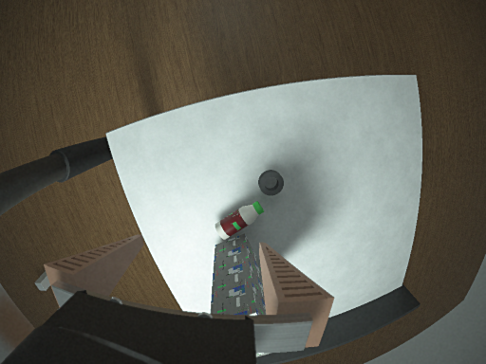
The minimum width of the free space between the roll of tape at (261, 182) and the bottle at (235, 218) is 2.3 centimeters.
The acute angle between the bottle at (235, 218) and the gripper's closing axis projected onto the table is 36 degrees.
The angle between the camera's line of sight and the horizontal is 72 degrees.
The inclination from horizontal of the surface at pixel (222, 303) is 90 degrees.
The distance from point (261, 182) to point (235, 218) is 9.8 centimeters.
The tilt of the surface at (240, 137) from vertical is 90 degrees.
